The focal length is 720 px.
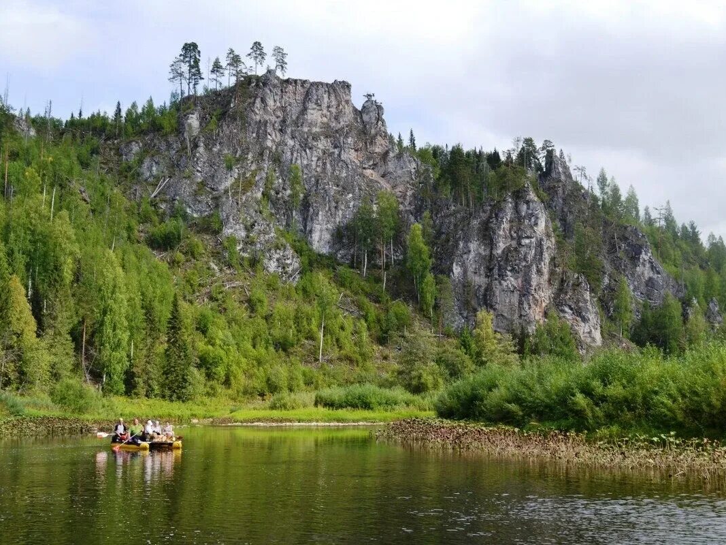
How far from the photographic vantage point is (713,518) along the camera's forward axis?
24193 millimetres

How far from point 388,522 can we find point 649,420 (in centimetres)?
3030

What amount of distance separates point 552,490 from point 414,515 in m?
8.61

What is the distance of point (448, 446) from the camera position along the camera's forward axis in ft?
170

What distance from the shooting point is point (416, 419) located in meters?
69.9

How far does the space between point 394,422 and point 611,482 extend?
38.2 m

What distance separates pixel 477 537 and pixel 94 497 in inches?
641

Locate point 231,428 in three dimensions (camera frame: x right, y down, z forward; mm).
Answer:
(-14272, 16838, 77810)

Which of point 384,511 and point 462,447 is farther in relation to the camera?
point 462,447

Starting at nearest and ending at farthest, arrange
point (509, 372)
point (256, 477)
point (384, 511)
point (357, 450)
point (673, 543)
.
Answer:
1. point (673, 543)
2. point (384, 511)
3. point (256, 477)
4. point (357, 450)
5. point (509, 372)

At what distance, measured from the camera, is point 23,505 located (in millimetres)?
27091

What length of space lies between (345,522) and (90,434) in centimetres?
4733

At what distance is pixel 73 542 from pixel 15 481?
46.3 feet

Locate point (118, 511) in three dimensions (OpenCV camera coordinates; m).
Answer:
(-8.89, 8.69, 26.17)

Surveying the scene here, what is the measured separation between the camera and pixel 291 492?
101ft

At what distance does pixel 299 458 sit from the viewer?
44.8 meters

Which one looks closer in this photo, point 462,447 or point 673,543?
point 673,543

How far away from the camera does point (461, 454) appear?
48.2 metres

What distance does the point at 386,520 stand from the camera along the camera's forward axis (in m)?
24.7

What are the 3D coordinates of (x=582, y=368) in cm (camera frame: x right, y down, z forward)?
(1775, 780, 5774)

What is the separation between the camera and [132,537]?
863 inches

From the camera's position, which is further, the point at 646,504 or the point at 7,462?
the point at 7,462

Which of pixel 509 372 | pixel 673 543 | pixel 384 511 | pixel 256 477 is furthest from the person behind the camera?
pixel 509 372
